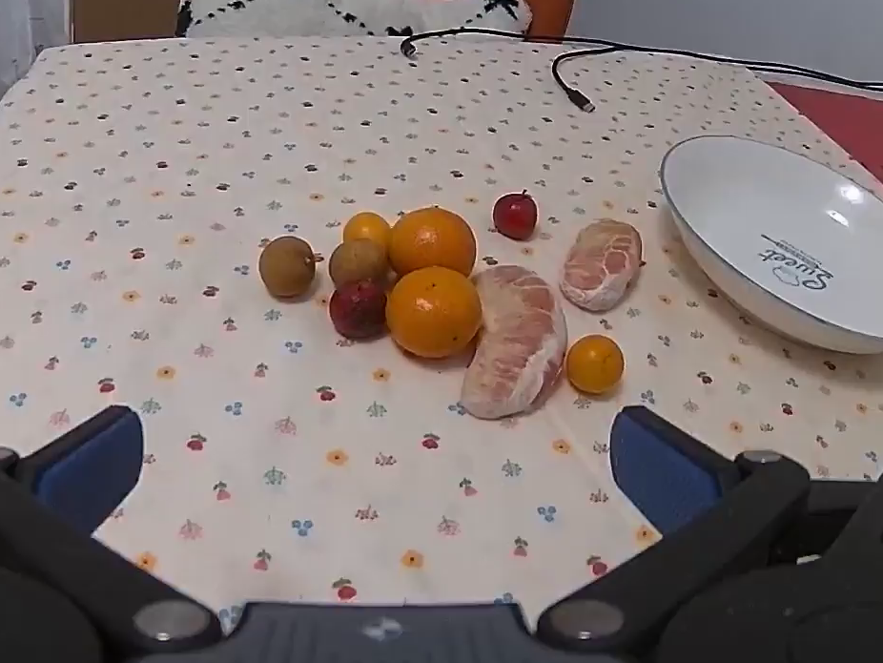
Moving the yellow fruit near (x=432, y=306) over to the flowered cloth near (x=82, y=272) requires a horizontal shift in the frame to the left.
Moving the small red fruit near (x=517, y=212) over to the flowered cloth near (x=82, y=272) requires a horizontal shift in the frame to the left.
